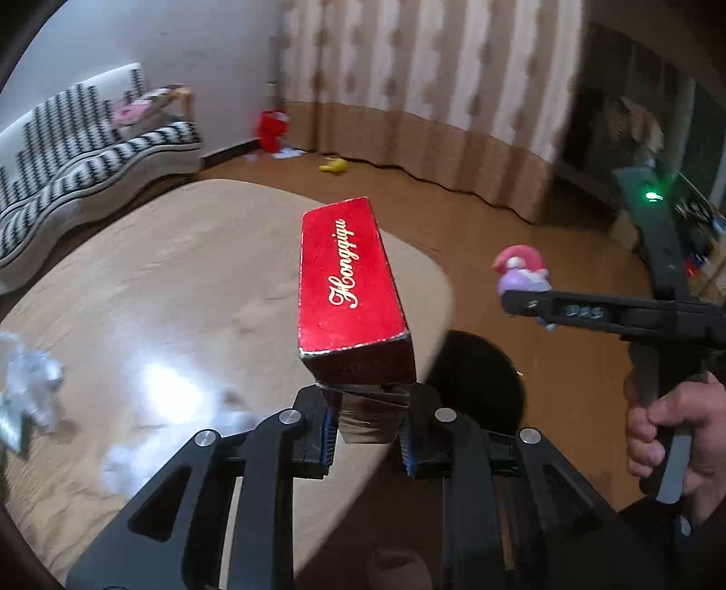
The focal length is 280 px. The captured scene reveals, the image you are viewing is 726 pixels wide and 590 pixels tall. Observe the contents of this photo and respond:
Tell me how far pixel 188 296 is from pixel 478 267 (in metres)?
1.04

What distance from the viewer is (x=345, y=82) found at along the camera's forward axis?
147.4 centimetres

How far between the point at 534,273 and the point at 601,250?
75.59 inches

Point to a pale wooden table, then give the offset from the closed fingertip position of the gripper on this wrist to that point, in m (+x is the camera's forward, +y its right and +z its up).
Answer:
(182, 282), offset (0.117, -0.190, 0.047)

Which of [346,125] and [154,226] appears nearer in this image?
[154,226]

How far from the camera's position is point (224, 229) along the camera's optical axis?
320 mm

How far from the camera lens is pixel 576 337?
0.82m

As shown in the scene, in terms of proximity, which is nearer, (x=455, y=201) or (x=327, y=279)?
(x=327, y=279)

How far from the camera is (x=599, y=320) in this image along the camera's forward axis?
109mm

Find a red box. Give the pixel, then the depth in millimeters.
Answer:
(352,277), 74 millimeters

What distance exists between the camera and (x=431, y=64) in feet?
3.88

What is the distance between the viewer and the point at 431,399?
0.283 ft

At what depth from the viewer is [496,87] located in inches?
43.19

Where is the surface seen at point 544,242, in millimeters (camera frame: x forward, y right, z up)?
(1307, 1004, 284)

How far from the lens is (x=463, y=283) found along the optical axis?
0.97m

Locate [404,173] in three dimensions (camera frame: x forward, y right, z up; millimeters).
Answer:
(1740, 267, 804)

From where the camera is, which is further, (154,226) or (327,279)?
(154,226)

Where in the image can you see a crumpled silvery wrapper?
(32, 381)

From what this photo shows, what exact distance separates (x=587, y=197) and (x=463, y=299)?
252.2 centimetres

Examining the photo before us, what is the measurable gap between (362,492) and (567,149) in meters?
2.56
